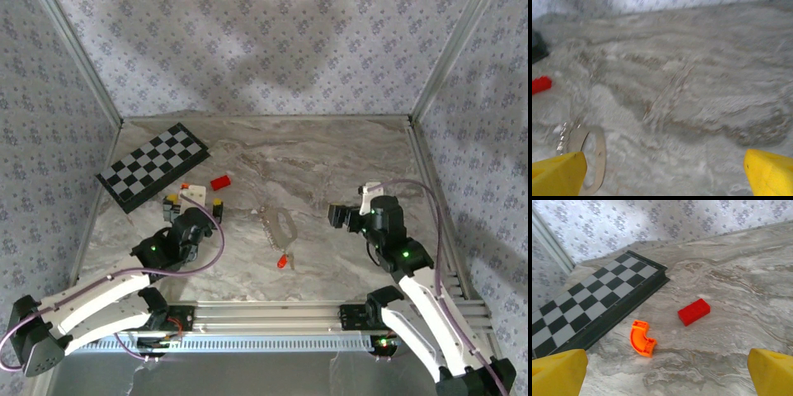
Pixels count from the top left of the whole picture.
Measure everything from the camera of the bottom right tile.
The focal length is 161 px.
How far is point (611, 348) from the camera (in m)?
0.333
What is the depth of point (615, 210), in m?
0.507
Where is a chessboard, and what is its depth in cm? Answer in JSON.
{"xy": [593, 298], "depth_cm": 39.1}
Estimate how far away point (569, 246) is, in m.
0.594
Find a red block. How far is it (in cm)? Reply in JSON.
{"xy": [694, 311], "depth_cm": 33.0}
